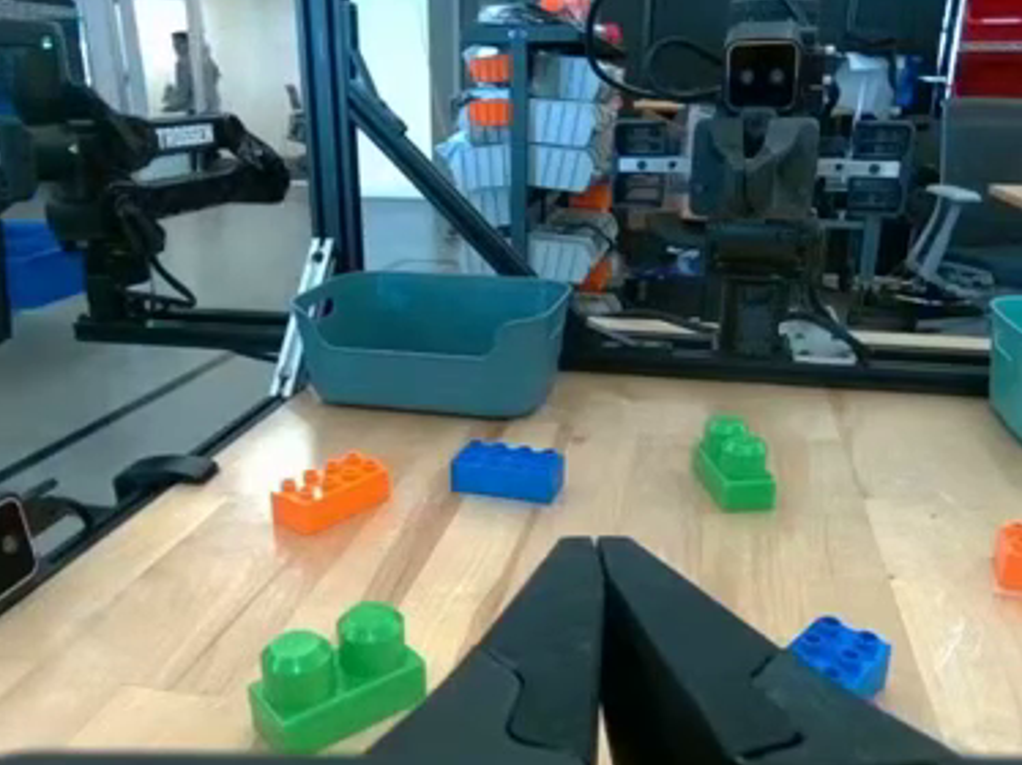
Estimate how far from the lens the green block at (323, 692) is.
about 32.4 cm
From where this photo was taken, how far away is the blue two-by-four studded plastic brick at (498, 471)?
about 51.4 cm
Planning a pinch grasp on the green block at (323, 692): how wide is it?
about 4.1 cm
